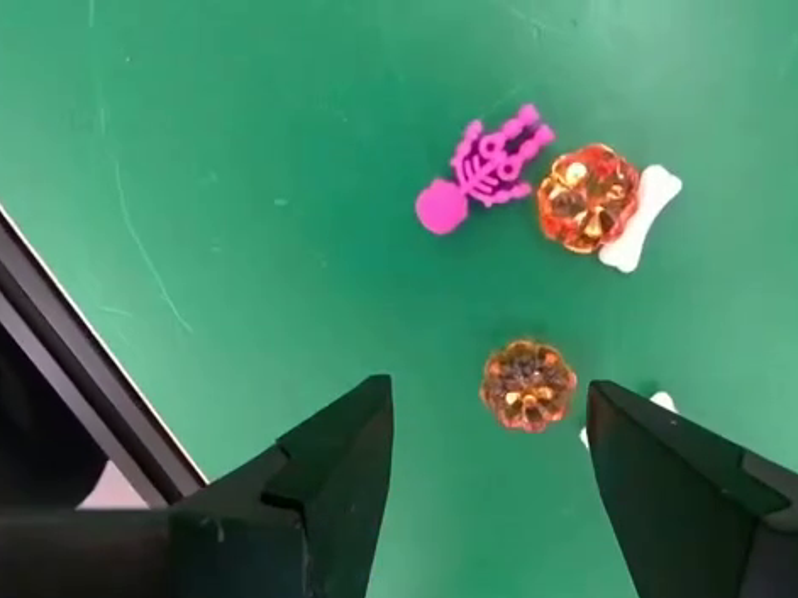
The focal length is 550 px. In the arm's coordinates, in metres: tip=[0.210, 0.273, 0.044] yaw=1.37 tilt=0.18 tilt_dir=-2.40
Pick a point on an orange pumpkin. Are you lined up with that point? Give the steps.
Orange pumpkin: at (527, 385)
Spot straight below the gripper: (501, 373)
Gap right in the image ~ 0.006 m
Gap up in the image ~ -0.002 m
Image right, in the arm's axes = (cos(yaw), sin(yaw)) = (cos(1.37), sin(1.37)) = (0.199, 0.980)
Image up, in the arm's axes = (-sin(yaw), cos(yaw)) = (-0.980, 0.199)
Move = gap right * image right + gap up * image up = 0.006 * (0.199, 0.980) + (-0.002) * (-0.980, 0.199) = (0.003, 0.005) m
Target = tip + move = (0.210, 0.273) + (0.003, 0.005) = (0.213, 0.278) m
Distance to move = sqrt(0.003**2 + 0.005**2) = 0.006 m
Lined up (within 0.02 m)? 0.006 < 0.02, so yes
